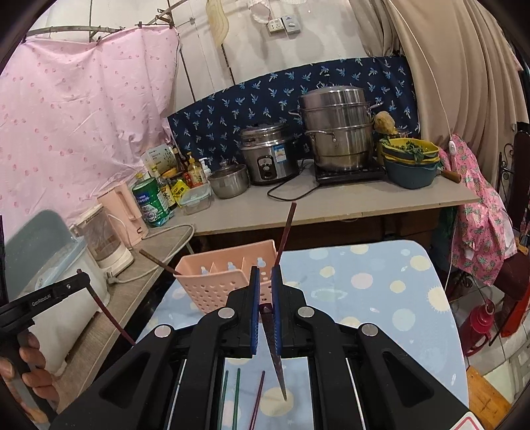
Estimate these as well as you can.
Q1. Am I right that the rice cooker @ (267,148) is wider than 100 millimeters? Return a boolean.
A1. true

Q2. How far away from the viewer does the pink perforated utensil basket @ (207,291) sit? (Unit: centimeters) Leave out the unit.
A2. 34.7

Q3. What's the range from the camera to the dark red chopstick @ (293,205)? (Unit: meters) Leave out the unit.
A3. 0.330

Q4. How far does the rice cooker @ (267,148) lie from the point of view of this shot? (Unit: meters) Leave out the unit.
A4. 0.826

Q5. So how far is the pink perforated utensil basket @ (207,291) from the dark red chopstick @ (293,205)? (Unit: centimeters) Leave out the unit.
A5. 21.7

